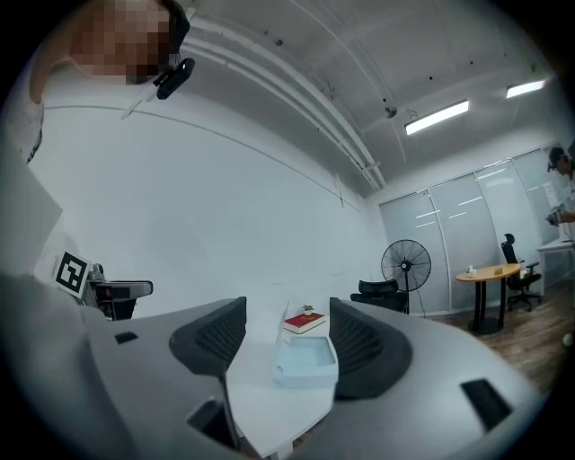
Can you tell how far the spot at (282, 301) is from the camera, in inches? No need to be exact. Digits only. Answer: 35
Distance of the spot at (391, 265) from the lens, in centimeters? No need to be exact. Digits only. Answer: 177
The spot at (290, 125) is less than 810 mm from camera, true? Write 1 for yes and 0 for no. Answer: 0
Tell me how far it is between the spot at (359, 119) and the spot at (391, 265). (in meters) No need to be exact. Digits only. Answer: 2.56
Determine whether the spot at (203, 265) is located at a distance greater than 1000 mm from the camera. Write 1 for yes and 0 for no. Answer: 0
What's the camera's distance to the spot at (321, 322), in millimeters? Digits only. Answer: 822
